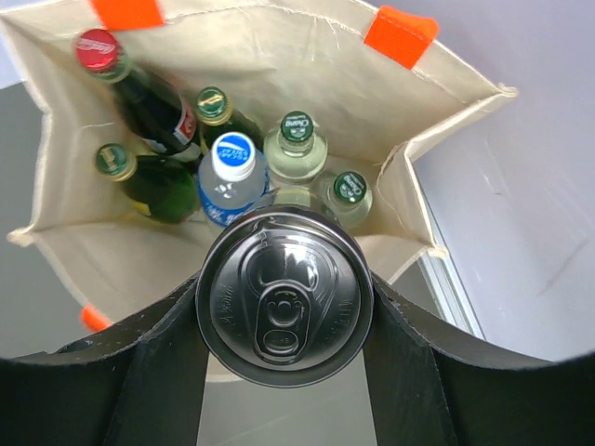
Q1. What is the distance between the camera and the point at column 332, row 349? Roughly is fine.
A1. 11 cm

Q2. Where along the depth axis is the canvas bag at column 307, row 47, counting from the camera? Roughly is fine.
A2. 28 cm

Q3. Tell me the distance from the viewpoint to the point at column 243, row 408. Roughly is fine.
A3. 44 cm

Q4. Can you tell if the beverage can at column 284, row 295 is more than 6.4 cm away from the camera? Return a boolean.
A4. true

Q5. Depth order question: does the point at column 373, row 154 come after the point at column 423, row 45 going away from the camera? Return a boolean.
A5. true

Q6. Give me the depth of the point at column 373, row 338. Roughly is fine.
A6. 11 cm

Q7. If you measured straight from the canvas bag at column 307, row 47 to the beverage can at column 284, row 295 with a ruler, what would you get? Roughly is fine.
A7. 23 cm

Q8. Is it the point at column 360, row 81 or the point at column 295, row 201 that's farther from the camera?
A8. the point at column 360, row 81

